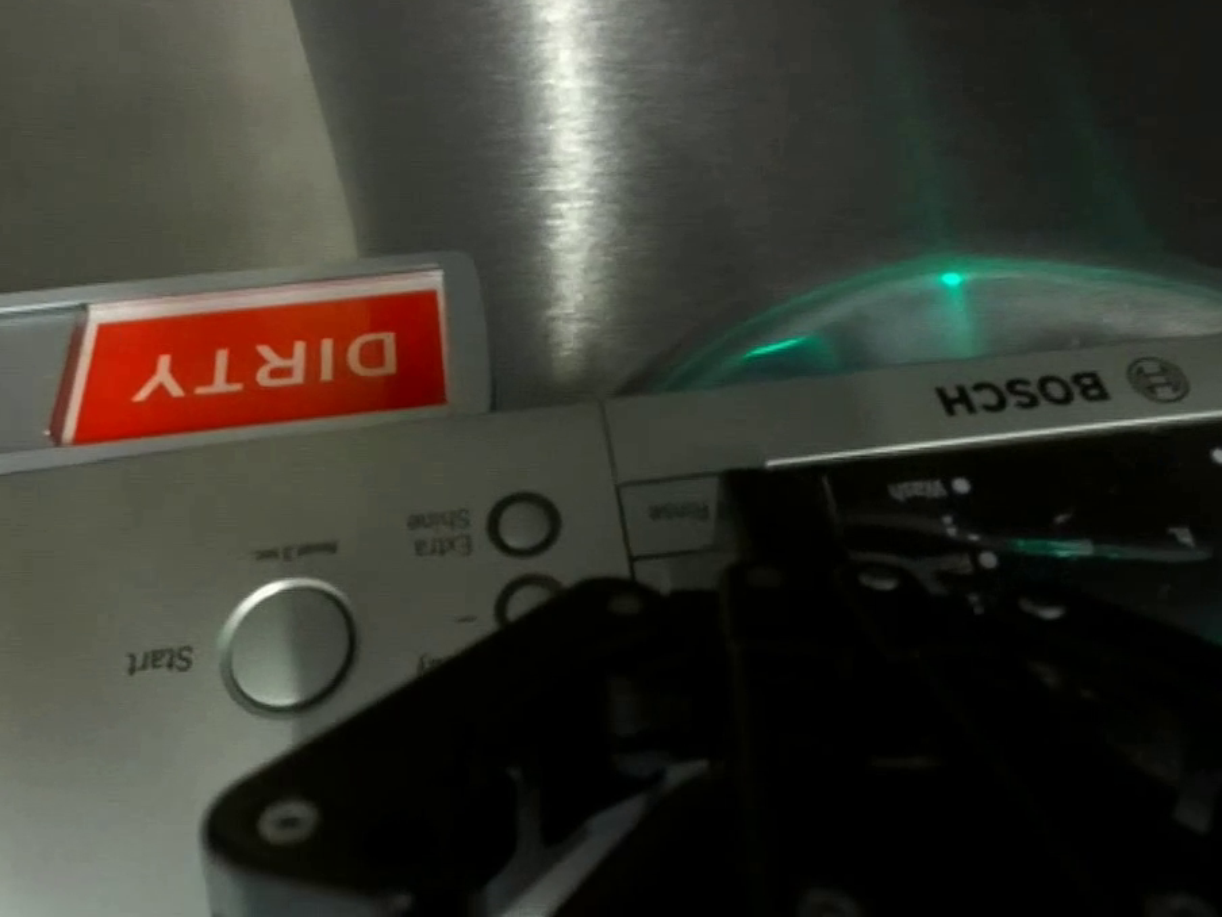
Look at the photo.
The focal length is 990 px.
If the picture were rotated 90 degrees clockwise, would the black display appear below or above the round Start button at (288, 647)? below
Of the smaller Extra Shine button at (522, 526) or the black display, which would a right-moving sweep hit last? the black display
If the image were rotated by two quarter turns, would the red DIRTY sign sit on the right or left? right
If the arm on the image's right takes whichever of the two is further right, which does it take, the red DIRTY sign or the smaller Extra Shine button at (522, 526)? the smaller Extra Shine button
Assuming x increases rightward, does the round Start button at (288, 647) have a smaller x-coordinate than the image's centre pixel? yes
